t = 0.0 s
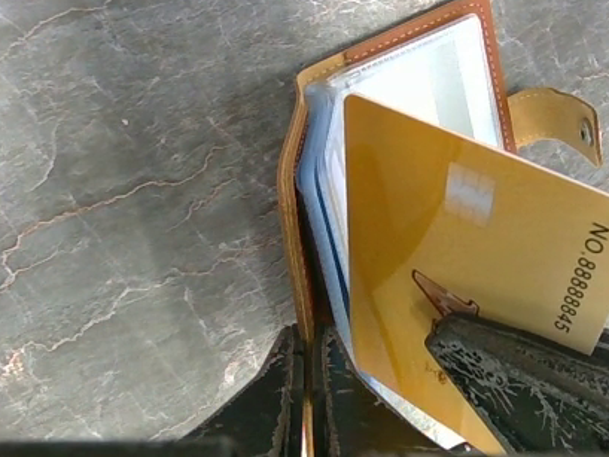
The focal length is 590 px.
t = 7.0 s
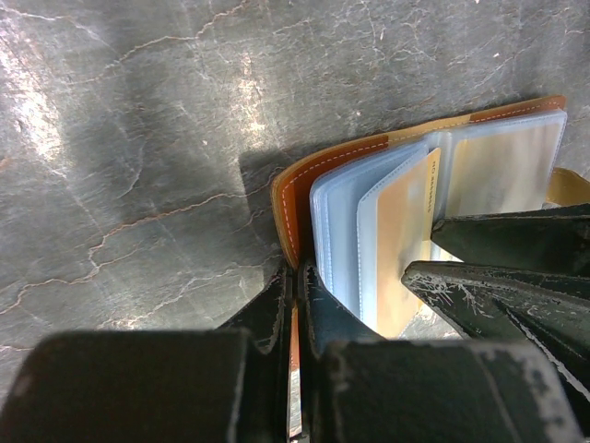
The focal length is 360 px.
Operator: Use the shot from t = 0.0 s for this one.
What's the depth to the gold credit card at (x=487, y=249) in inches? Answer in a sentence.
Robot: That's 4.2 inches.
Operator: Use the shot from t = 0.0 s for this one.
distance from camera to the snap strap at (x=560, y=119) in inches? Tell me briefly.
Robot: Close to 8.6 inches.
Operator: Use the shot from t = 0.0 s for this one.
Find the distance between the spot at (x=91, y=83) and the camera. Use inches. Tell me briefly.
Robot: Roughly 6.6 inches.
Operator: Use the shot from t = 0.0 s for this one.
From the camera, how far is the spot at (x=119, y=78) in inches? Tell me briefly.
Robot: Close to 6.6 inches.
